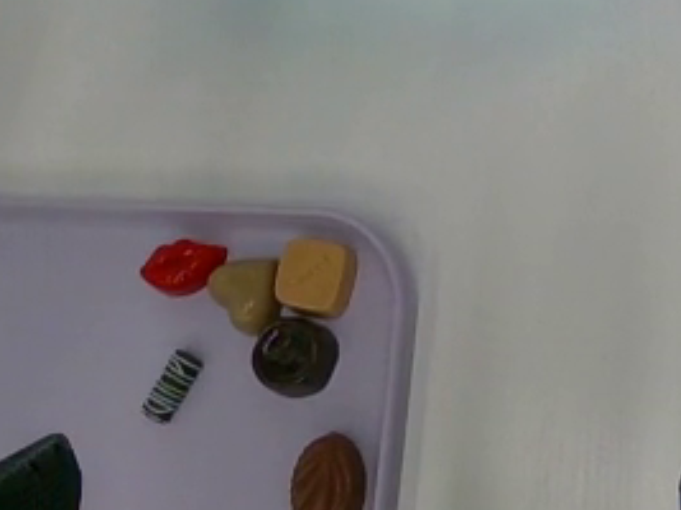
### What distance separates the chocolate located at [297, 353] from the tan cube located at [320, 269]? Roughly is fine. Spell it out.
Thirty millimetres

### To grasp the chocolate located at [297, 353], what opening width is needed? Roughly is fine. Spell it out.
Twenty-eight millimetres

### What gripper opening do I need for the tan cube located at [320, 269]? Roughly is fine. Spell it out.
Twenty-seven millimetres

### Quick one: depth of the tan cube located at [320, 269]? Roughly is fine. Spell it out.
Three hundred forty-two millimetres

